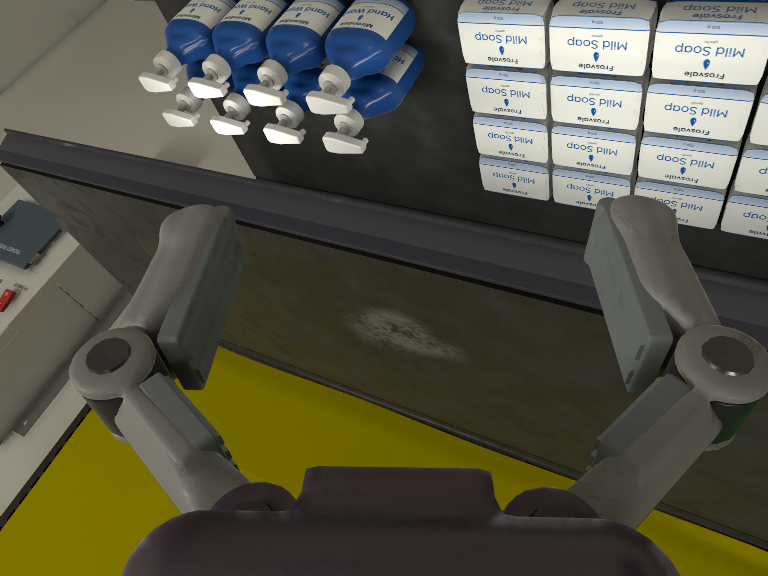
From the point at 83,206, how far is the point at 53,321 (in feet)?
1.388

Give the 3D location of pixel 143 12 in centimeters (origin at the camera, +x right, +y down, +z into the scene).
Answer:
(-75.5, -86.5, 185.4)

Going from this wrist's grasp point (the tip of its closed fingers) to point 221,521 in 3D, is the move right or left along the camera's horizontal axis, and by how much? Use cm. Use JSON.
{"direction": "left", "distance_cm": 2.2}

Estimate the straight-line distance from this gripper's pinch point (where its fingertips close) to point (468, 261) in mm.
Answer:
323

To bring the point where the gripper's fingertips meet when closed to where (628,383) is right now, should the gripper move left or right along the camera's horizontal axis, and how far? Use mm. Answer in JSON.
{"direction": "right", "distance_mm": 35}

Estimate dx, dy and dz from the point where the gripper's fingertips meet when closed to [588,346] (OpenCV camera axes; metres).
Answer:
(0.147, 0.056, 0.320)

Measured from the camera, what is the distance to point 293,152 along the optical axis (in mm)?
987

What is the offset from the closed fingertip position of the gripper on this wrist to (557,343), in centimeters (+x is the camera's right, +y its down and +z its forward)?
(12.9, 5.5, 33.7)

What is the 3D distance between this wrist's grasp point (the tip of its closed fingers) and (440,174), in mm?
763

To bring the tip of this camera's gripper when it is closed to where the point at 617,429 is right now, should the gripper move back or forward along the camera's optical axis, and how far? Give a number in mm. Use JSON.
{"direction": "back", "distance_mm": 41}

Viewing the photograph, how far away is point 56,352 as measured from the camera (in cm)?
104.0

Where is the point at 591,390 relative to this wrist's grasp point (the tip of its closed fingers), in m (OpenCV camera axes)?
(0.168, 0.098, 0.374)

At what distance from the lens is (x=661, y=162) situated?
631 mm

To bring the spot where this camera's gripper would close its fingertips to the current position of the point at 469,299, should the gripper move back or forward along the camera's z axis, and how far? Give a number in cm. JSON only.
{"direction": "forward", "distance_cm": 34.3}

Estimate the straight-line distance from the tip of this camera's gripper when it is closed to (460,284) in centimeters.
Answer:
33.5

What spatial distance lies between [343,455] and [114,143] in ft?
3.552

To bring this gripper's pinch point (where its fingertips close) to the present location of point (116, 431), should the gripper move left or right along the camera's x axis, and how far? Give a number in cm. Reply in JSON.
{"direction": "left", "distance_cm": 4.9}

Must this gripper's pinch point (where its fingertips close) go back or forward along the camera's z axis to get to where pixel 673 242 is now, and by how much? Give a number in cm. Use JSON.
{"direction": "back", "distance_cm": 1.8}

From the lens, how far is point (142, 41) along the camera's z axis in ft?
5.703

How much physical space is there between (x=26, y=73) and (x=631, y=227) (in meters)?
2.143
